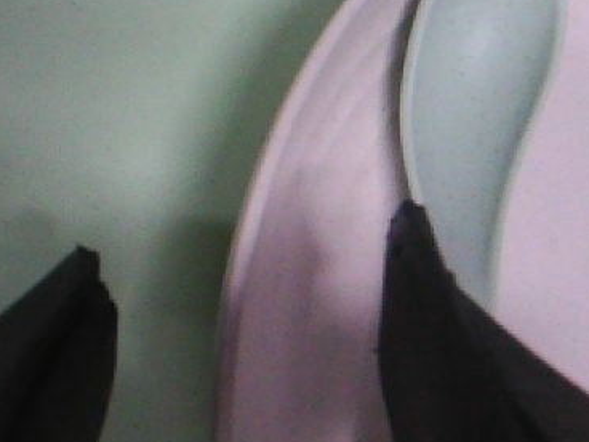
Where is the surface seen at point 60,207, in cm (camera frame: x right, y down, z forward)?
(-4.2, -0.2, 13.9)

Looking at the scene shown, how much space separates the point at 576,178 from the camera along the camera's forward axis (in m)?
0.20

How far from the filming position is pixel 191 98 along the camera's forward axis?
0.15 meters

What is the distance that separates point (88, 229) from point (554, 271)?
114 millimetres

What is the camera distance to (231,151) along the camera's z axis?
15.5 centimetres

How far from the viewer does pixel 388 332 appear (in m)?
0.13

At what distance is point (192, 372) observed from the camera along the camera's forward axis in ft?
0.49

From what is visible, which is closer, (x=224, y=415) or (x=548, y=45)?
(x=224, y=415)

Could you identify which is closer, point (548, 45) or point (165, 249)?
point (165, 249)

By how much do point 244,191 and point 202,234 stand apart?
0.01 m

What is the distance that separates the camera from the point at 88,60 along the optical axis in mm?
142

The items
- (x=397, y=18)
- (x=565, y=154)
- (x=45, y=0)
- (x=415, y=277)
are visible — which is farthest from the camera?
(x=565, y=154)

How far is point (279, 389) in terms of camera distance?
0.493 ft

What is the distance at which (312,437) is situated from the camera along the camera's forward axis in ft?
0.51

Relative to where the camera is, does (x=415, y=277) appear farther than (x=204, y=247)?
No

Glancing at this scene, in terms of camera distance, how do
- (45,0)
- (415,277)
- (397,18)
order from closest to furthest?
(415,277), (45,0), (397,18)

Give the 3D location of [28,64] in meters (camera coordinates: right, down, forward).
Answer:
(-0.047, -0.028, 0.136)

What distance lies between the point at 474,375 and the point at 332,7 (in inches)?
3.88

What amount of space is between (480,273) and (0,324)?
0.11m

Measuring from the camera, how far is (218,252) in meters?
0.15

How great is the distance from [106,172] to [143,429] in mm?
47

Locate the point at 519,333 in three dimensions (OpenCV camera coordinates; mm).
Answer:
(52, 26, 188)

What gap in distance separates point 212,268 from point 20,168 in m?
0.04
